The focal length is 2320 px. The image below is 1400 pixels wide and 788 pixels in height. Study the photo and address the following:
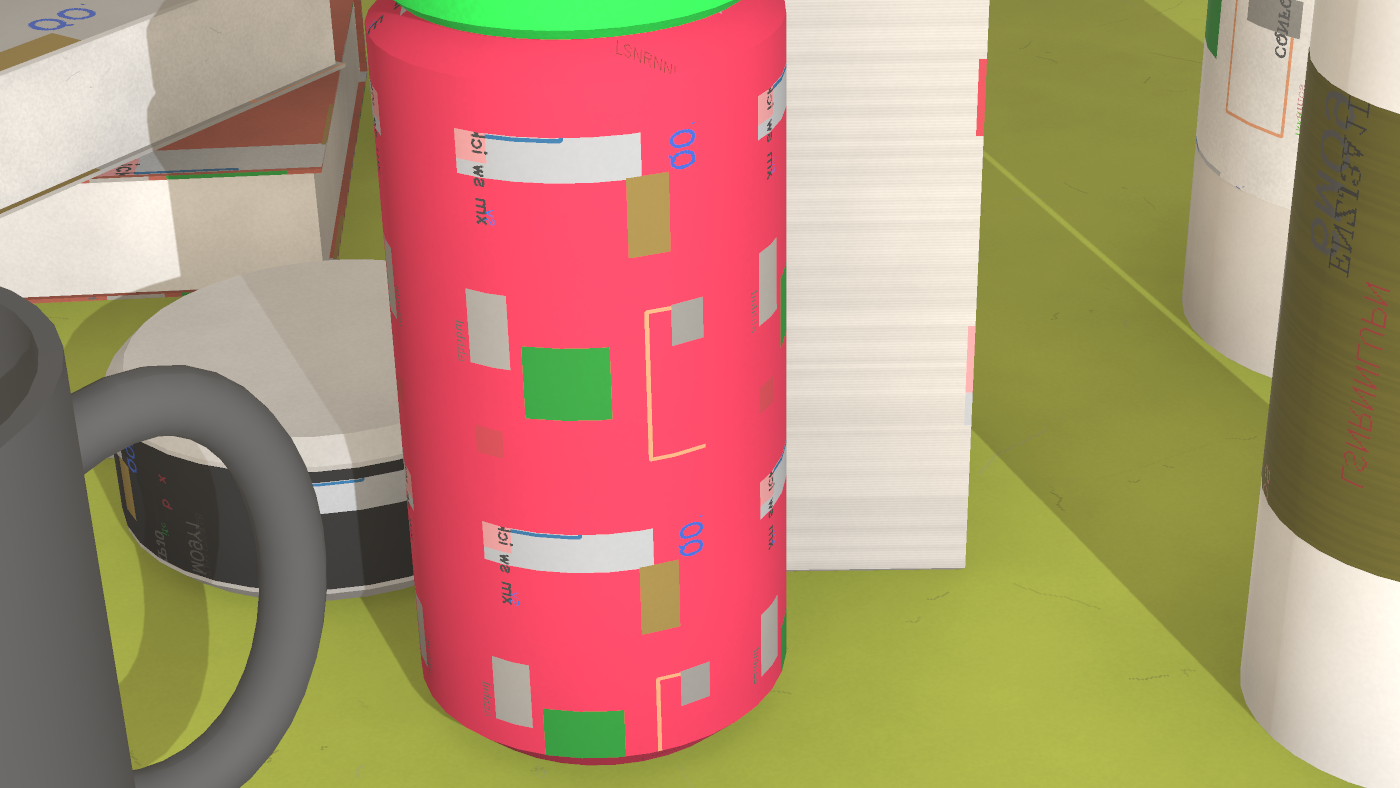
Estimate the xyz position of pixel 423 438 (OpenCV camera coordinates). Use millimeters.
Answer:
(-44, 7, 366)

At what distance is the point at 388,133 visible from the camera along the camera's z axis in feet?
1.133

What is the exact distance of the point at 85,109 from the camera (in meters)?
0.533

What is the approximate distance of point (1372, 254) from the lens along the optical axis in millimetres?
341

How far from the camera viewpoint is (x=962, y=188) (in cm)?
40.2

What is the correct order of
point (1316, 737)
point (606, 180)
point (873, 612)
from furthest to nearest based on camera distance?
1. point (873, 612)
2. point (1316, 737)
3. point (606, 180)

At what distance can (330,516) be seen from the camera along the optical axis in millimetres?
421

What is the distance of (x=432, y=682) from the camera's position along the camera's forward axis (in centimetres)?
39.3

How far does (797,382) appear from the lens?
420mm

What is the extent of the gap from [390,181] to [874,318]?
102 mm

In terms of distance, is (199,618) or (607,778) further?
(199,618)

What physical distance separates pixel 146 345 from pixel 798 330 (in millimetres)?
131

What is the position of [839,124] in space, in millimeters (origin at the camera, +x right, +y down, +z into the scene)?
(24, -46, 396)

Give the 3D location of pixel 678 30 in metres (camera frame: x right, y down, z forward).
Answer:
(-0.003, -0.052, 0.331)

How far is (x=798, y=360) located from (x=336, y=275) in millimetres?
112

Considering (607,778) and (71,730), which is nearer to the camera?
(71,730)

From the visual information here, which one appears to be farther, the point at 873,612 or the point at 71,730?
the point at 873,612

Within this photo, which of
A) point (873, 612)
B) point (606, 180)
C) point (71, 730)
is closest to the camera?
point (71, 730)

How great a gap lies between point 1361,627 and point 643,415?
11.9 cm

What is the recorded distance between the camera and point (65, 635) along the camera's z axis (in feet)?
0.936

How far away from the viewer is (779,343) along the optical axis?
36.9 centimetres

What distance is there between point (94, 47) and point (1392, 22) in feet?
1.028
